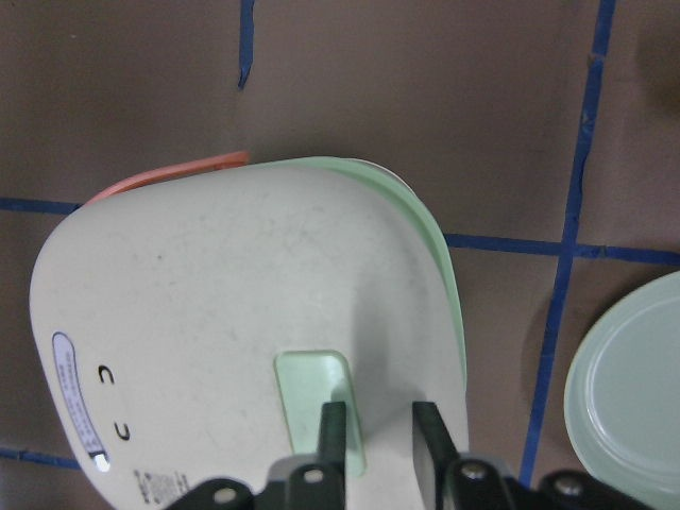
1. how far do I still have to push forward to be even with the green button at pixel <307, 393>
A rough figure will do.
~2 cm.
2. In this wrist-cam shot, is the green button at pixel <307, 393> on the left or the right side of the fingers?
Left.
